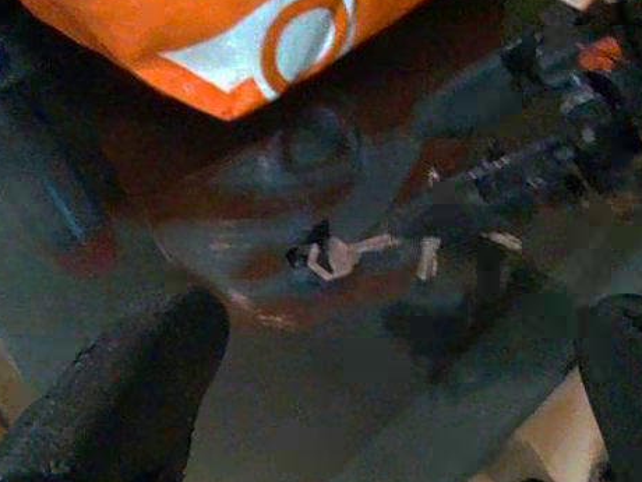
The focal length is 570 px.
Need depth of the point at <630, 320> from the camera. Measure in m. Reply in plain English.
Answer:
In camera coordinates, the point at <630, 320> has a depth of 0.083 metres.
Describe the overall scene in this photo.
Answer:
Two dark gripper fingers reach in from the bottom of a blurry, dimly lit view of a dark, glossy surface. A bright orange bag or packet with a white design is at the top, and its reflection shows on the surface. A small pale and black item lies near the middle, with dark, cluttered objects toward the upper right.
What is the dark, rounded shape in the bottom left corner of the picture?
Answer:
A gripper finger
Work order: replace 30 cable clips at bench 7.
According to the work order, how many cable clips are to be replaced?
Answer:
30 cable clips
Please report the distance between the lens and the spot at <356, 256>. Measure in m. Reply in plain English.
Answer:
Relative to the camera, the spot at <356, 256> sits at a depth of 0.239 metres.
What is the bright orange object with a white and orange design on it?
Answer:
An orange bag or packet
